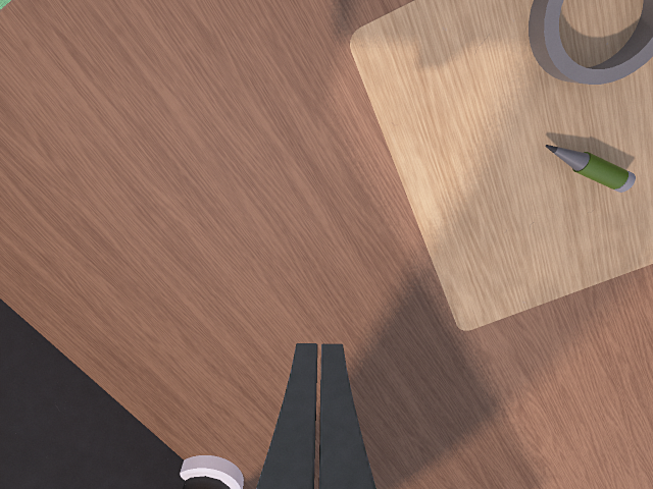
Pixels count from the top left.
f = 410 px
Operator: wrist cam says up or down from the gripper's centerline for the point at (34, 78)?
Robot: Up
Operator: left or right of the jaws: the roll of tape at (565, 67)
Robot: Right
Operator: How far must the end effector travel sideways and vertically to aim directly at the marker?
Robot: Right 23.0 centimeters; up 0.2 centimeters
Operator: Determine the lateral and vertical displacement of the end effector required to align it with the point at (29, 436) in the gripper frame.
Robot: Left 26.2 centimeters; down 22.2 centimeters
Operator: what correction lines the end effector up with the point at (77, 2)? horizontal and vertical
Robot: Left 18.1 centimeters; up 12.4 centimeters
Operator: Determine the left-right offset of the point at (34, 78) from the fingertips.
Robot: Left 22.7 centimeters
